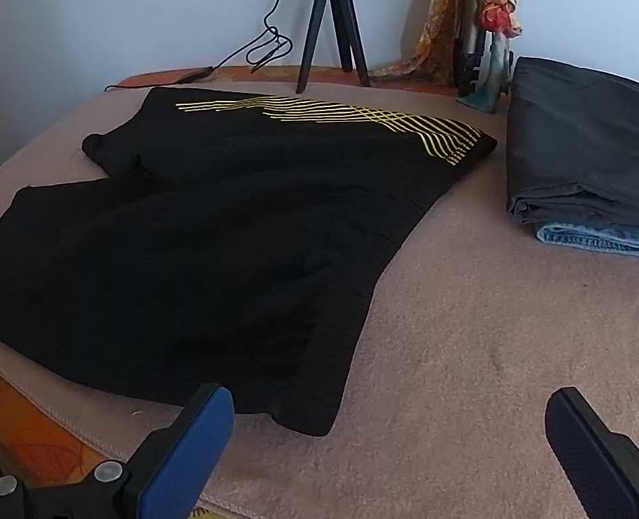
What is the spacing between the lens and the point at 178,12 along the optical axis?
642mm

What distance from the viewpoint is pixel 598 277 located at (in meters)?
0.265

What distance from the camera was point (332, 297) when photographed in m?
0.234

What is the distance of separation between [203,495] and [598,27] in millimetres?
666

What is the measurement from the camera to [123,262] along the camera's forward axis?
0.299 meters

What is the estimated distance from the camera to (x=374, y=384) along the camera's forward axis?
0.738 feet

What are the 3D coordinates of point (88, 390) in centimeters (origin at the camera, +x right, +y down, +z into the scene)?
(-15.6, 8.3, 23.3)

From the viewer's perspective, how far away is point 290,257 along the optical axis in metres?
0.257

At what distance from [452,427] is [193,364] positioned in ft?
0.499

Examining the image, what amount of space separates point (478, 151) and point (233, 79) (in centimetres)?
43.2

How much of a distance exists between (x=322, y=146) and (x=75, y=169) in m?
0.330

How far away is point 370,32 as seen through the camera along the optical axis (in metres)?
0.561

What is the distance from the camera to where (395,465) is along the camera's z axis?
0.623 feet

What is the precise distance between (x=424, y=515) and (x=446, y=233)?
0.689 ft

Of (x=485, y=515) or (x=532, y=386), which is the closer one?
(x=485, y=515)

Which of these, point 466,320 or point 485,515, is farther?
point 466,320

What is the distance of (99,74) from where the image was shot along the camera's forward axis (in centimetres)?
80.9

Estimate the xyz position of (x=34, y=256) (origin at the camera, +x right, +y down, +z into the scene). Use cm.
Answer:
(-26.9, -0.5, 32.0)

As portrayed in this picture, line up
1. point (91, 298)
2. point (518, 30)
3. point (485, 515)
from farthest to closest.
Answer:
1. point (518, 30)
2. point (91, 298)
3. point (485, 515)

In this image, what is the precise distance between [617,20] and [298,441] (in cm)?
62.4

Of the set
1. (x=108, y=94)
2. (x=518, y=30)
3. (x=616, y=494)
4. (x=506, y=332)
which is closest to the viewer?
(x=616, y=494)

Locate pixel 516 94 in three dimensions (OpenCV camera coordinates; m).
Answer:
(0.192, -0.169, 0.357)
